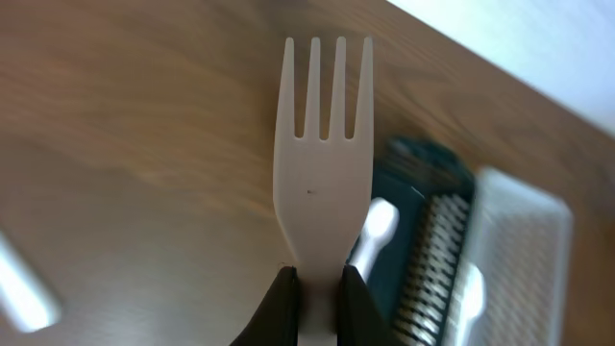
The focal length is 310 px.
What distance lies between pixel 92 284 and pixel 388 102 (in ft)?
1.282

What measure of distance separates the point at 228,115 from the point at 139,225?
146mm

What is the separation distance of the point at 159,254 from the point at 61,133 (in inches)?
5.90

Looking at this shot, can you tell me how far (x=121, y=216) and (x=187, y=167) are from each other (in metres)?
0.078

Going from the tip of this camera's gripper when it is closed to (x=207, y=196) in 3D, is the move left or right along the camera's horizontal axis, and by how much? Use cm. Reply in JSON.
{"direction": "left", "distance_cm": 10.9}

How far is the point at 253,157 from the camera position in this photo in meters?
0.352

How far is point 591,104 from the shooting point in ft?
1.683

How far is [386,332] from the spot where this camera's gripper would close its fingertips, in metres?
0.040

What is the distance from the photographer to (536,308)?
1.159 ft

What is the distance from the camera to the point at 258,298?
33.3 cm

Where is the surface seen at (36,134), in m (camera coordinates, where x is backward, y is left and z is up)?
(-0.290, 0.258, 0.037)

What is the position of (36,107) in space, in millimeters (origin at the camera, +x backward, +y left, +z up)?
(-293, 261, 63)

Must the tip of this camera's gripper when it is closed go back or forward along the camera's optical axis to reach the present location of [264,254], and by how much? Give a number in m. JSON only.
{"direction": "forward", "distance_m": 0.246}

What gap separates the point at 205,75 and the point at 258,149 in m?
0.102

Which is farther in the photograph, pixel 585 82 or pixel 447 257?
pixel 585 82

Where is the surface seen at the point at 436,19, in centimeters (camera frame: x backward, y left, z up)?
(-44.9, -18.3, 22.3)

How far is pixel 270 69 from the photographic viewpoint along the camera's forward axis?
0.374m

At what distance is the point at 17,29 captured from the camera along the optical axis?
29.8cm

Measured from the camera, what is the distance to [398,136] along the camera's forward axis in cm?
41.8

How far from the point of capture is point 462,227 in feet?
1.084

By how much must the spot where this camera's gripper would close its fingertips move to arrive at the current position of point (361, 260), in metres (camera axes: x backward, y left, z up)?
(-0.271, -0.061, -0.069)

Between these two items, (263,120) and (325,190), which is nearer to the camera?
(325,190)

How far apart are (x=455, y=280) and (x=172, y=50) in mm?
386

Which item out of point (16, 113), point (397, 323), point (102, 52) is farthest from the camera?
point (397, 323)

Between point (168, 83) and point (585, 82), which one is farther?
point (585, 82)

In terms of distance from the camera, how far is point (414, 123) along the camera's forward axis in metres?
0.429

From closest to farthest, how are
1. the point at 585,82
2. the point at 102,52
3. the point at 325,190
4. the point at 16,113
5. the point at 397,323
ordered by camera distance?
the point at 325,190 → the point at 16,113 → the point at 102,52 → the point at 397,323 → the point at 585,82
